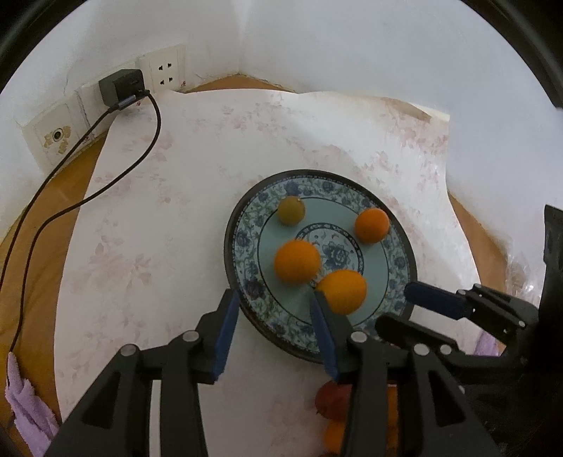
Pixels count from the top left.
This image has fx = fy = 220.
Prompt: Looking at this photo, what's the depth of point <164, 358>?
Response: 6.7 cm

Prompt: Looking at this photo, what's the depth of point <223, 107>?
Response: 24.8 cm

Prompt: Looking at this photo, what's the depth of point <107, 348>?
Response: 11.1 cm

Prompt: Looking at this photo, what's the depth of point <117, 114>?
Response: 19.4 cm

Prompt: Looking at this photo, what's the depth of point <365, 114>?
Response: 28.8 cm

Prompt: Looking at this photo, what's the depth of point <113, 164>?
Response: 18.0 cm

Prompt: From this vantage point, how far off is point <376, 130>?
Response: 29.7 cm

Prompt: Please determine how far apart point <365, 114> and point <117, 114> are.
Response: 37.5 cm

